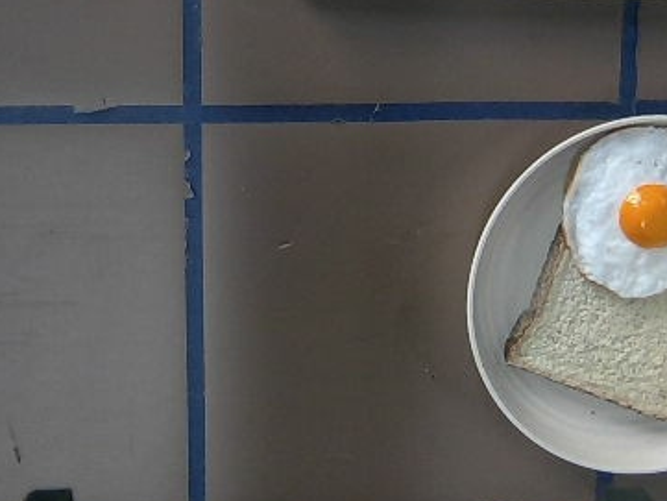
depth from camera for the orange yolk at (649, 215)
Measure in metres.

0.459

distance camera the surface at (575, 285)
Measure in metres.

0.480

Compute the depth of the surface at (512, 409) in camera coordinates. Measure in metres.

0.483

At what distance from the camera does the surface at (21, 128) appear? Measure in metres.

0.449

At what distance from the camera does the surface at (527, 359) appear? Measure in metres.

0.485

distance from camera to the surface at (74, 379)? Measure in metres.

0.479

